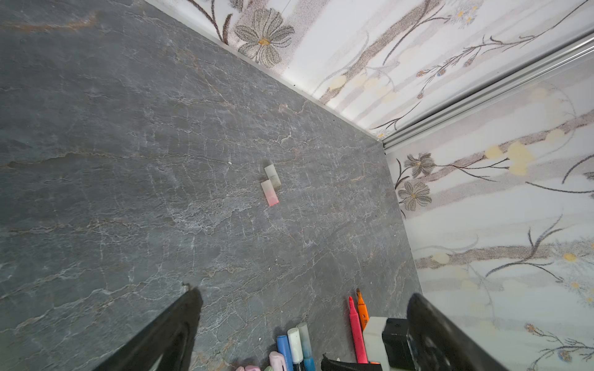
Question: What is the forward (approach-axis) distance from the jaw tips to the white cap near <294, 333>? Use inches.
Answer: Approximately 3.7 inches.

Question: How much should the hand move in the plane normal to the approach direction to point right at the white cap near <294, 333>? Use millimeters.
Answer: Move 10 millimeters left and 191 millimeters down.

